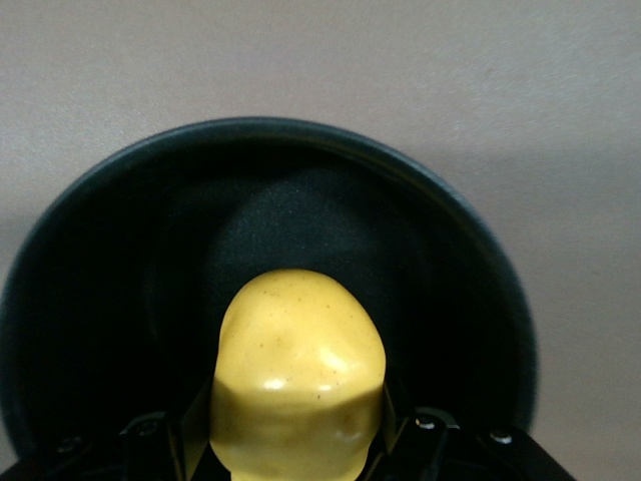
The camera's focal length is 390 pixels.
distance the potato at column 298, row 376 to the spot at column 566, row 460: 18.8 cm.
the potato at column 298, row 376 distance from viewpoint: 12.9 cm.
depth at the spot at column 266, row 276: 15.2 cm.
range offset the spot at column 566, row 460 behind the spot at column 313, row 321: 8.0 cm.
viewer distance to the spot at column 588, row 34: 17.4 cm.
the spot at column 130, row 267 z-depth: 17.6 cm.
